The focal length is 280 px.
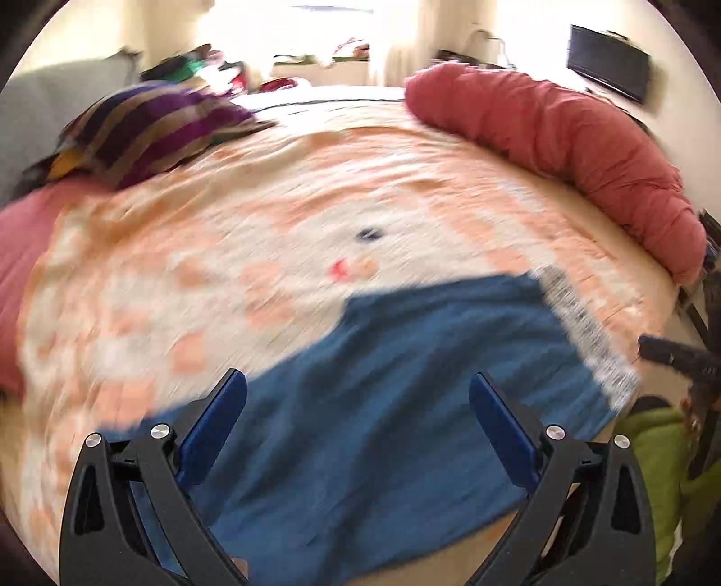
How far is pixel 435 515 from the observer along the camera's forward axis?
0.137 metres

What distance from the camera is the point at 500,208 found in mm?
441

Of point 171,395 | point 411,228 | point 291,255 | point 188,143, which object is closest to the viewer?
point 171,395

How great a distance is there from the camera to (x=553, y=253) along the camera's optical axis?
360 millimetres

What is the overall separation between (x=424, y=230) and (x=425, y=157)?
11.74 inches

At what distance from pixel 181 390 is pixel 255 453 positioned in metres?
0.100

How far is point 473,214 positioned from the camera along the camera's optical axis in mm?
419

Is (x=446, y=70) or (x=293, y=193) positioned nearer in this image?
(x=293, y=193)

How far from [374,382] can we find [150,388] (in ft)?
0.703

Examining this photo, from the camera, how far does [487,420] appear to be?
0.292 feet

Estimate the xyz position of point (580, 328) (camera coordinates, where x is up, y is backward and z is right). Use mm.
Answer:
(-38, -244, 259)

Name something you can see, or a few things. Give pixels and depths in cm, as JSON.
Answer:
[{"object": "red duvet roll", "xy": [563, 149], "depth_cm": 49.8}, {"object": "peach-and-white bed cover", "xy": [225, 253], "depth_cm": 33.3}, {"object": "blue pants", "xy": [406, 383], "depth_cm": 20.8}, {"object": "striped pillow", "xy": [153, 126], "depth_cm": 39.0}]

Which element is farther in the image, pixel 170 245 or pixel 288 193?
pixel 288 193

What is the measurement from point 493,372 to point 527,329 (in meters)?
0.072

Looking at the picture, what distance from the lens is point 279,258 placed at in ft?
1.077

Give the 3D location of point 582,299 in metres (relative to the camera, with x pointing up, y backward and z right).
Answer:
(-0.004, -0.267, 0.287)

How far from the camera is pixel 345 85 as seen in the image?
2.210 m

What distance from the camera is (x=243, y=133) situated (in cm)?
64.2
